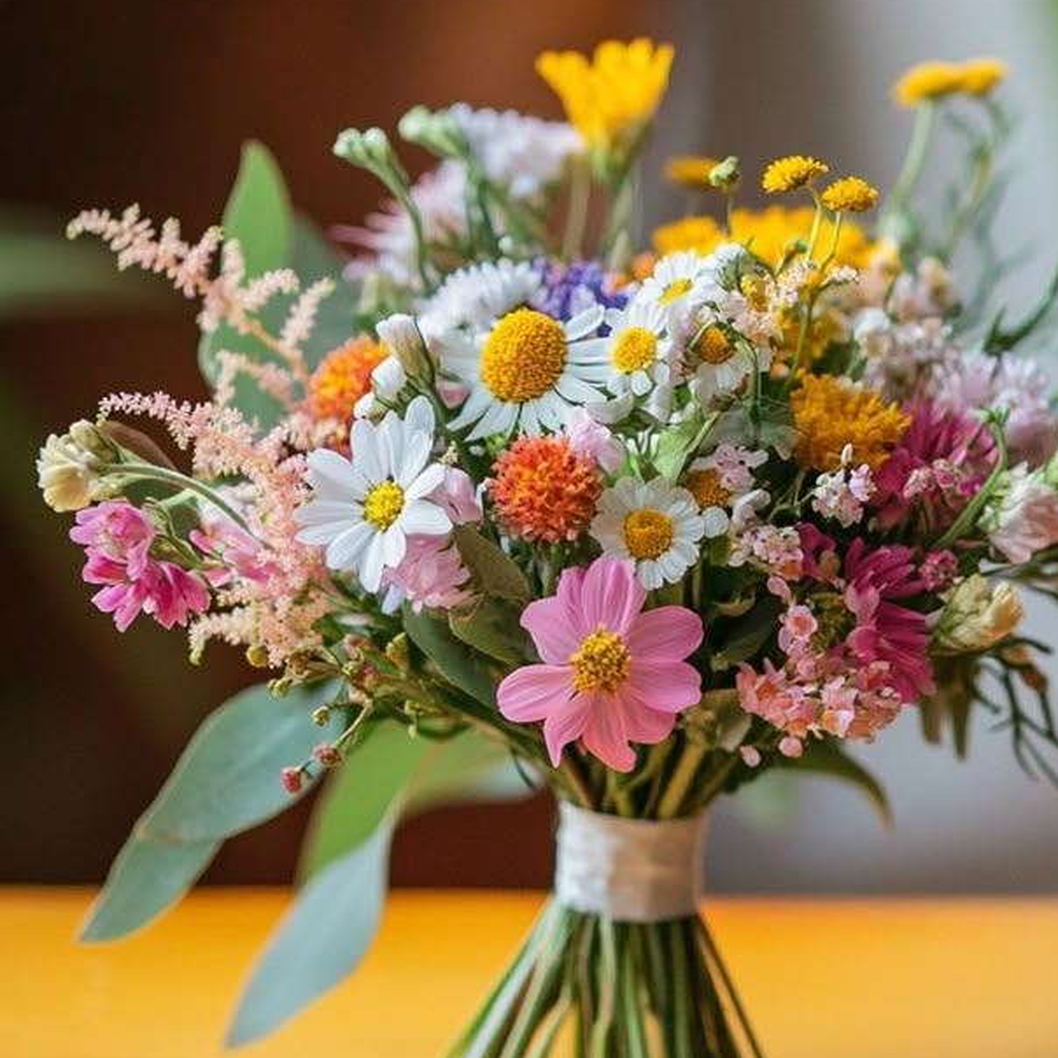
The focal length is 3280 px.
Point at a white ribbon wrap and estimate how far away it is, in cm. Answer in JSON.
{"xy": [629, 864], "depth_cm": 86.6}
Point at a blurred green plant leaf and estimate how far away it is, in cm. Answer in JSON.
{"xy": [205, 806], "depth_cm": 88.5}
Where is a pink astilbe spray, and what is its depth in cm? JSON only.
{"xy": [258, 535], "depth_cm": 79.7}
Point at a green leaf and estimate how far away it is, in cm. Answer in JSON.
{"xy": [354, 866], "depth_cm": 92.6}
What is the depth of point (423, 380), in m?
0.788
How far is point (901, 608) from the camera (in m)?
0.794
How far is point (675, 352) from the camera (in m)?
0.771
